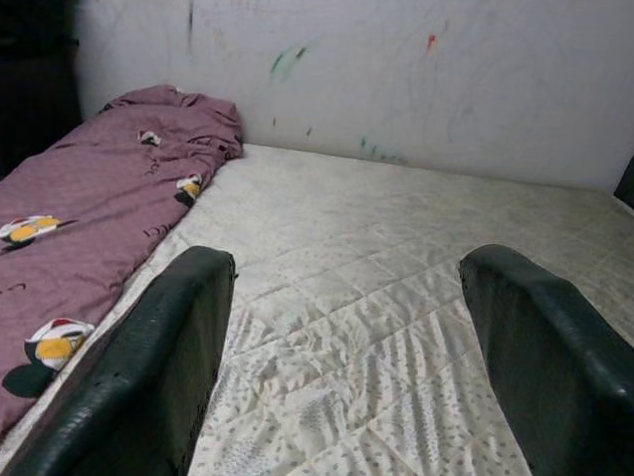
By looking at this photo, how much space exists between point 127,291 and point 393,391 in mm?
454

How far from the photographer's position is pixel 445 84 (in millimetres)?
1214

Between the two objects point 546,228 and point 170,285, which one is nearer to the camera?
point 170,285

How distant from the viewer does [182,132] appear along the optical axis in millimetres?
1160

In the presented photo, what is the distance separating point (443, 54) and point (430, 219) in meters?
0.52

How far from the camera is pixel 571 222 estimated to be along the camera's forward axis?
1.09 metres

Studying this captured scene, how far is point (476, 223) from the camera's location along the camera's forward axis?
1.03 m

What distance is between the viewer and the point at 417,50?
1178 millimetres

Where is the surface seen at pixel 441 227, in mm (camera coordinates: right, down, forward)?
(303, -25, 991)

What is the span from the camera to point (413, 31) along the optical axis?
3.790ft

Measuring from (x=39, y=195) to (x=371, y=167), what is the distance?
2.870 ft

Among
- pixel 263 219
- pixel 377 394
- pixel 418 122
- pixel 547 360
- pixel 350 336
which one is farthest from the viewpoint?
pixel 418 122

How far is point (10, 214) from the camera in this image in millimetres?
809

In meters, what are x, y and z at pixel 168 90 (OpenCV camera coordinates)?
(-0.461, -0.456, 1.260)

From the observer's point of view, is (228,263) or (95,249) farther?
(95,249)

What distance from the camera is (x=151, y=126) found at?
1.16m

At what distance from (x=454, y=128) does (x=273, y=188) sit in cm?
61.7

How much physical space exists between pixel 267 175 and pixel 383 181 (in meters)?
0.34

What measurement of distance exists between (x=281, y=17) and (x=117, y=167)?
630 millimetres

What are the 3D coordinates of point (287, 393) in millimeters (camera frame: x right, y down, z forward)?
(-39, 207, 545)

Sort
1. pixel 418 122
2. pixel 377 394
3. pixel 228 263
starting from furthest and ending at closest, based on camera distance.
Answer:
pixel 418 122 > pixel 377 394 > pixel 228 263

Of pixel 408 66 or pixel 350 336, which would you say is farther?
pixel 408 66

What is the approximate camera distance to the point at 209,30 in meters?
1.21
